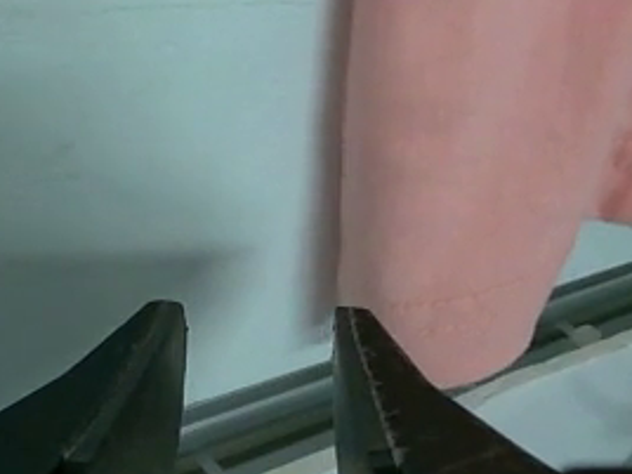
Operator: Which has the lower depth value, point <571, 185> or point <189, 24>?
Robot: Going with point <189, 24>.
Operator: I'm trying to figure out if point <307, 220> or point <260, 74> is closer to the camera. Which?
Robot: Point <260, 74> is closest.
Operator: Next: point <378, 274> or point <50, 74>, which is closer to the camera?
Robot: I'd say point <50, 74>.
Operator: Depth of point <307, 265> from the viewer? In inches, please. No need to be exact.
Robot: Estimated at 7 in.
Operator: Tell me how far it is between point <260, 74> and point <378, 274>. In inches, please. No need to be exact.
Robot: About 2 in, straight-line.
